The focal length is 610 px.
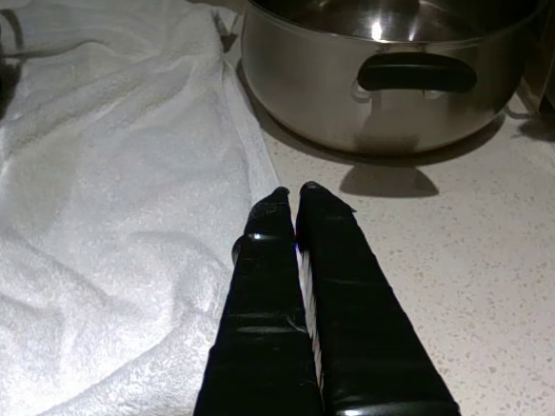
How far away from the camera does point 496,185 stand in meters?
0.501

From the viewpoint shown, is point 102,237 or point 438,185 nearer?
point 102,237

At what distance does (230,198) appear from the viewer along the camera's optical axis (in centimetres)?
46.5

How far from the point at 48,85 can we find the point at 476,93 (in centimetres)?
37.4

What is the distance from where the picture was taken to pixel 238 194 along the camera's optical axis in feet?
1.540

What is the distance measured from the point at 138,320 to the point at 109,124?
223 millimetres

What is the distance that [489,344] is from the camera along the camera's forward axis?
386mm

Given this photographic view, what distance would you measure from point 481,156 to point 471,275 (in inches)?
5.46

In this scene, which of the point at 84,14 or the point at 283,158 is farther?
the point at 84,14

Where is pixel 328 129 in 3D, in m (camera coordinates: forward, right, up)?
(0.502, 0.038, 0.062)

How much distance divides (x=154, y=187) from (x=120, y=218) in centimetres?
4.2

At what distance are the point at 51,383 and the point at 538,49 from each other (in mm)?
479

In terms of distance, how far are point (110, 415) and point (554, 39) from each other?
0.461 meters

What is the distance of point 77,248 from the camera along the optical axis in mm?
423

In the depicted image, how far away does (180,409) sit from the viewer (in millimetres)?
319

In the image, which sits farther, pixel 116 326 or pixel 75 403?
pixel 116 326

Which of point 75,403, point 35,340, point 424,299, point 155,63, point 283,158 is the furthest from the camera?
point 155,63

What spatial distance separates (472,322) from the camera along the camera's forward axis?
15.67 inches

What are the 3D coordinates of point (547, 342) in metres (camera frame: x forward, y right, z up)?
(0.391, 0.166, -0.084)

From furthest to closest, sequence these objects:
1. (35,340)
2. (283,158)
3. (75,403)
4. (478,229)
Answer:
(283,158), (478,229), (35,340), (75,403)

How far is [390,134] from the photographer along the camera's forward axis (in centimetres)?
48.8

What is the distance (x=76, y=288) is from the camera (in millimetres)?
394

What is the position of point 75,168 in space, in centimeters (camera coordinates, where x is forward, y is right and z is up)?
(49.1, -16.4, 3.2)
